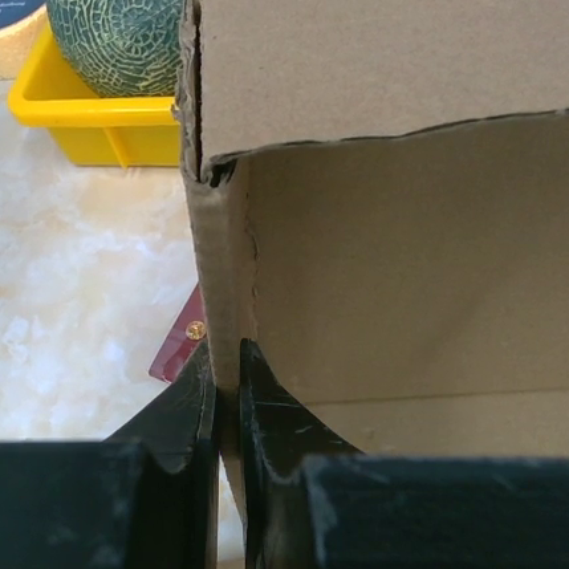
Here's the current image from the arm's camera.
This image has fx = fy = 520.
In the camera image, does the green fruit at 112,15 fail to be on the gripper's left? no
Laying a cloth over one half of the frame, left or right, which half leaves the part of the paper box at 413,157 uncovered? left
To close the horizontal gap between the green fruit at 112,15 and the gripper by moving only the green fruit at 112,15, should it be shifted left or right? right
